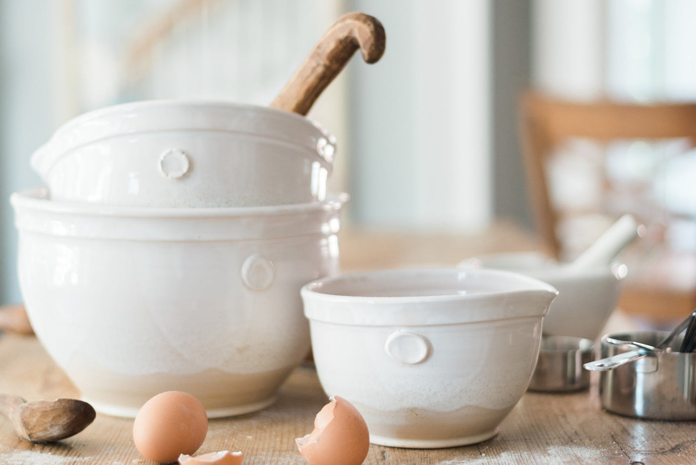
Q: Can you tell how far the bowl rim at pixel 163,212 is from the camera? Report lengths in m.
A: approximately 0.801 m
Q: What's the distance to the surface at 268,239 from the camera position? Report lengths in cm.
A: approximately 83.3 cm
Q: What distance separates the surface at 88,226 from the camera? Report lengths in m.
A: approximately 0.815 m
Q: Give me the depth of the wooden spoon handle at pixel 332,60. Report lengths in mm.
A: approximately 872 mm
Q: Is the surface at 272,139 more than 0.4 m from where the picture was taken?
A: yep
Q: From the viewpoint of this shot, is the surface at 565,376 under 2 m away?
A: yep
